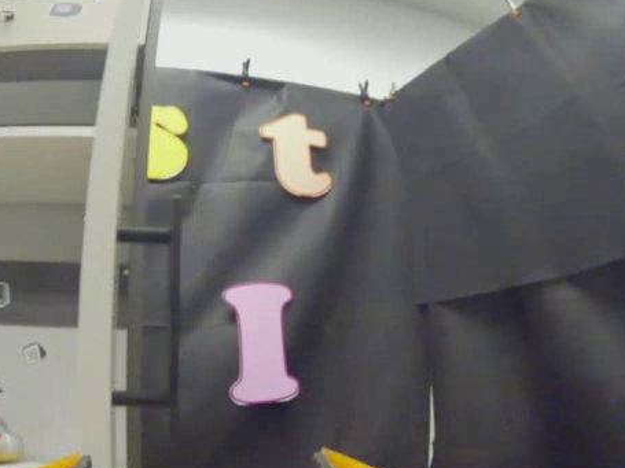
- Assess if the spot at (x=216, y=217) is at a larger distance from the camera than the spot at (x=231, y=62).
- Nope
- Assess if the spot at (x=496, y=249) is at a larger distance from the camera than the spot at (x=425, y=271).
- Nope
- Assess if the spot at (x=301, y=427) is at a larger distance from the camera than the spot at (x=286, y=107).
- Nope
